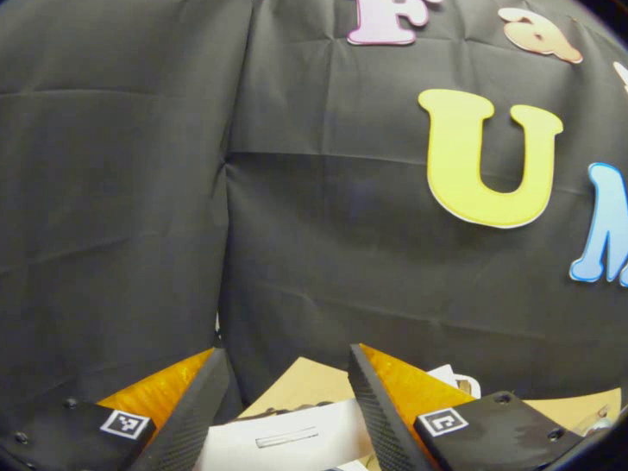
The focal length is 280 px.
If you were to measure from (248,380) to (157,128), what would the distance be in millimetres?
995

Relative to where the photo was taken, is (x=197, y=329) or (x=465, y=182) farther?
(x=197, y=329)

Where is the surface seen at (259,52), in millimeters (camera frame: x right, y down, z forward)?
(-142, -613, 628)

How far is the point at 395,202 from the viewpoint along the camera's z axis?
58.9 cm

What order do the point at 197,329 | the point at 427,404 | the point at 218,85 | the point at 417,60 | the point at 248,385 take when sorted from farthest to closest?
1. the point at 248,385
2. the point at 197,329
3. the point at 218,85
4. the point at 417,60
5. the point at 427,404

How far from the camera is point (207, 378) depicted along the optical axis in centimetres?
10.5

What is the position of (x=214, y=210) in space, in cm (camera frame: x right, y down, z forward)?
(-26.3, -7.7, 69.2)

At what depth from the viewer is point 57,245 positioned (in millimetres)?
379

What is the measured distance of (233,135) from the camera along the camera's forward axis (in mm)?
703

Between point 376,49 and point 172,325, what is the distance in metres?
0.986

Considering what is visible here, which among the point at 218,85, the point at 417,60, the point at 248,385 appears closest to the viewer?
the point at 417,60

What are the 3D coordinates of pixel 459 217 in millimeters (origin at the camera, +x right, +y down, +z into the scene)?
(317, -43, 538)

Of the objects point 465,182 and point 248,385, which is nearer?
point 465,182

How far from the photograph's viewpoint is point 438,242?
1.855 ft

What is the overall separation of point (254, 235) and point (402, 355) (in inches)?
21.60

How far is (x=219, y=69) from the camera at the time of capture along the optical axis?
59.0 cm

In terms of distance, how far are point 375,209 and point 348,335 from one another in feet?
1.252

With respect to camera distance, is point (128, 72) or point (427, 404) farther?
point (128, 72)

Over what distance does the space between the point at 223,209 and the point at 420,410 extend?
719mm

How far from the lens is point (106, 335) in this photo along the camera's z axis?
48.7 cm

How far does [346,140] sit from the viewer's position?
1.984ft

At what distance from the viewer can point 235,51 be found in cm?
60.9

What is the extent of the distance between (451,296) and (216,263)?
0.619 meters
